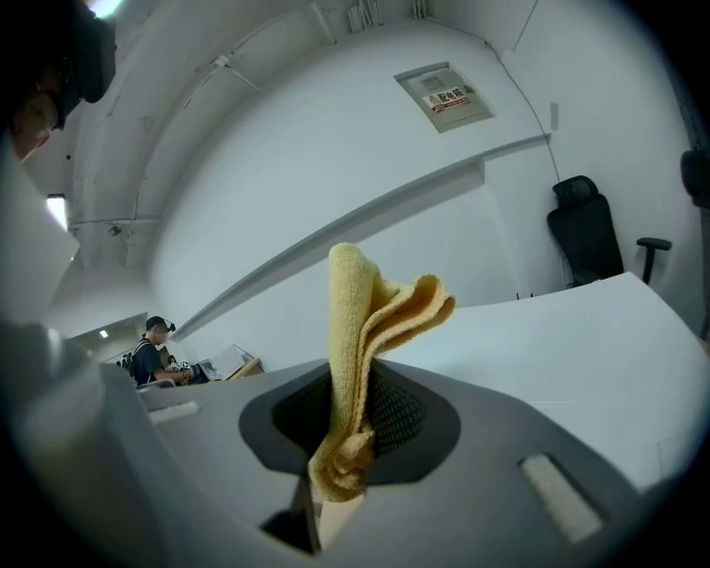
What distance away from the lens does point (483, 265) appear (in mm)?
939

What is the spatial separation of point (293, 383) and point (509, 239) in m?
1.320

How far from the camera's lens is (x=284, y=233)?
107.9cm

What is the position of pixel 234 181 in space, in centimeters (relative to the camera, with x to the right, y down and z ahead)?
(-100.3, -81.9, 111.1)

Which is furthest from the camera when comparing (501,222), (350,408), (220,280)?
(220,280)

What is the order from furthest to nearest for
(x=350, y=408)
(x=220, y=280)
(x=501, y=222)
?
(x=220, y=280)
(x=501, y=222)
(x=350, y=408)

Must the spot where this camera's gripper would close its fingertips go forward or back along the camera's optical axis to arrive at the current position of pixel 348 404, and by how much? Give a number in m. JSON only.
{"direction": "back", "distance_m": 0.026}

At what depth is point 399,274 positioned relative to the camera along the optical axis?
1097 mm

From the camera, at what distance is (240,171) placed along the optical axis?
108.0 cm

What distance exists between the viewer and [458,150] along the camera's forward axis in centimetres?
71.2

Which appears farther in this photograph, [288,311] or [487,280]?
[288,311]

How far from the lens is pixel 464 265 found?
0.974 m

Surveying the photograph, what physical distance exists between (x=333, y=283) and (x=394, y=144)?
1.068m

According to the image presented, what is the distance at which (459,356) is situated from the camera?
8.31 inches

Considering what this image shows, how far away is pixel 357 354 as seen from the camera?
0.297ft

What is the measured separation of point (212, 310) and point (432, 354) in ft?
8.017

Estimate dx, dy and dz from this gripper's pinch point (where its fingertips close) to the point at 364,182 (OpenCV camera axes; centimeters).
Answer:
(6.4, -61.0, 78.1)

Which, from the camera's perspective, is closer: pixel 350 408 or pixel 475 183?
pixel 350 408

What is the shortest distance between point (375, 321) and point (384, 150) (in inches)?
41.92

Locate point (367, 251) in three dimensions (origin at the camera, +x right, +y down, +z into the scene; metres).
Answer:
(0.089, -0.189, 1.123)

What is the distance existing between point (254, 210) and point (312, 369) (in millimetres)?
1383

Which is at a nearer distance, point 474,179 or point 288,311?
point 474,179

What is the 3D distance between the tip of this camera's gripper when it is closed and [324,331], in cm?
130.2

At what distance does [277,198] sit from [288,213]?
15.4 centimetres

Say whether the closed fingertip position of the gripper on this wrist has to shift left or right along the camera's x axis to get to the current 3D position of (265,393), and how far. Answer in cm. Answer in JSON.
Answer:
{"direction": "left", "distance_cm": 3.1}

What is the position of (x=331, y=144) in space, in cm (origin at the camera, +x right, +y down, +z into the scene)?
(-14.7, -84.3, 88.3)

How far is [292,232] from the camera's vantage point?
41.81 inches
